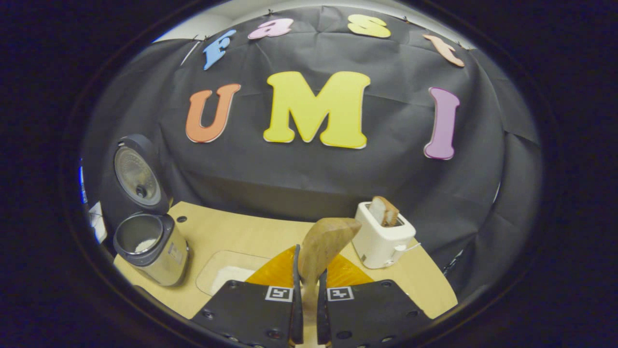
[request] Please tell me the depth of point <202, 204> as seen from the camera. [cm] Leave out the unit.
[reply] 73.9
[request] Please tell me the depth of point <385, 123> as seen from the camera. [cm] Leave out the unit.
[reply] 42.8
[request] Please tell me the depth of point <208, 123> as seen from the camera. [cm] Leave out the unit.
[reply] 55.3
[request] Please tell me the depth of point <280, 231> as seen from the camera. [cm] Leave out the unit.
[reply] 58.1
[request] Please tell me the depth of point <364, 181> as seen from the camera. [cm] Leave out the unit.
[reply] 52.3
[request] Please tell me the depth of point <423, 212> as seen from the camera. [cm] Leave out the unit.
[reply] 53.2
